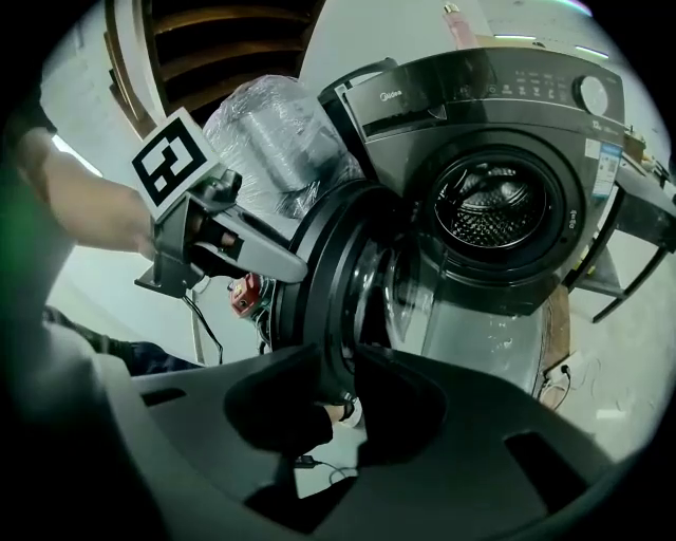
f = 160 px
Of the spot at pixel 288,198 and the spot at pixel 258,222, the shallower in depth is the spot at pixel 258,222.
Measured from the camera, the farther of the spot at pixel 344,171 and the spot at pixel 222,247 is the spot at pixel 344,171.
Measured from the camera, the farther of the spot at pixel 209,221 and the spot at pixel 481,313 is the spot at pixel 481,313.
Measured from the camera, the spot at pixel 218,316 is 1834 mm away.
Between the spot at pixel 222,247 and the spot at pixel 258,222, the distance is 71 mm.
